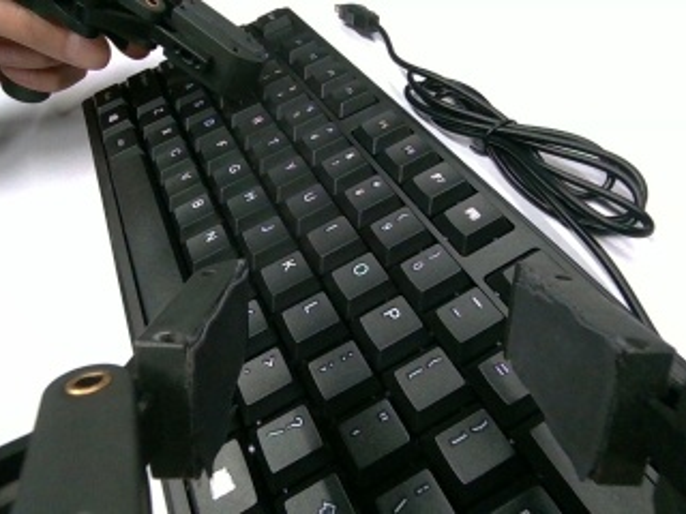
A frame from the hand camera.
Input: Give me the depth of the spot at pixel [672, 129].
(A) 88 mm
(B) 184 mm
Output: (B) 184 mm
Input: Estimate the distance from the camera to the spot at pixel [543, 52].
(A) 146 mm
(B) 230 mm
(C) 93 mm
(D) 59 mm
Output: (B) 230 mm
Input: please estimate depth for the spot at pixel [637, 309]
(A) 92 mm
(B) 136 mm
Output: (B) 136 mm
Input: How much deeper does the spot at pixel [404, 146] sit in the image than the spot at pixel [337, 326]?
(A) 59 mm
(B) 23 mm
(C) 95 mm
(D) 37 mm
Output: (D) 37 mm
